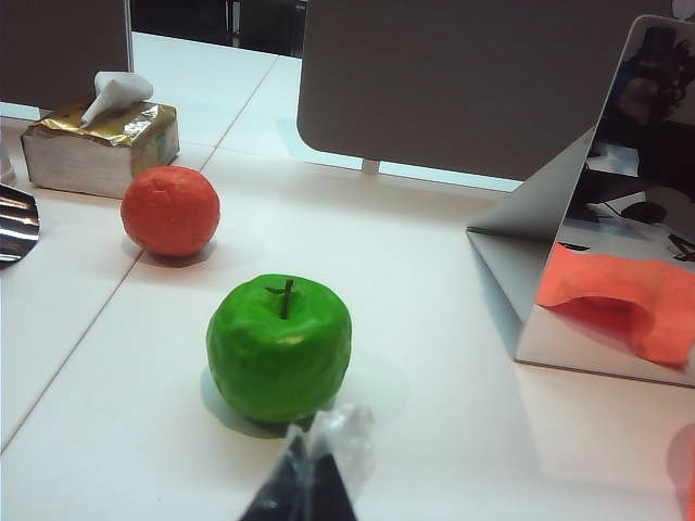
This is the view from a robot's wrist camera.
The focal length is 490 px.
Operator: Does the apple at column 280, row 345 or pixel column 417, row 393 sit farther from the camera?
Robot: Pixel column 417, row 393
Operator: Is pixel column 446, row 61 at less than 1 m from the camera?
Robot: Yes
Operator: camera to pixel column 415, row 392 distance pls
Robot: Roughly 32.1 cm
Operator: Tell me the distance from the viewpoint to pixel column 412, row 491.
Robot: Roughly 26.0 cm
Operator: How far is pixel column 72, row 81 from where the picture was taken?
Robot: Roughly 58.6 cm
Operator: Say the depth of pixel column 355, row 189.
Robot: Roughly 60.1 cm
